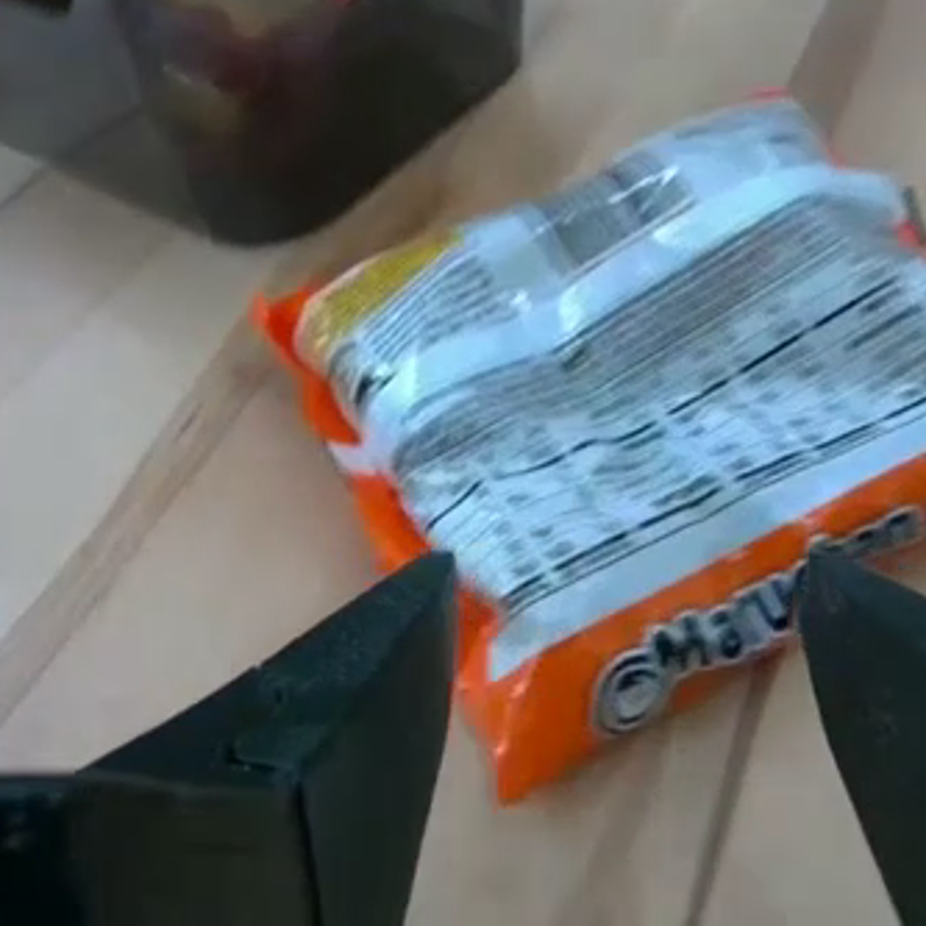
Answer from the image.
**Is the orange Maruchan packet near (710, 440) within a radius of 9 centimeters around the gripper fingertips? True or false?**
True.

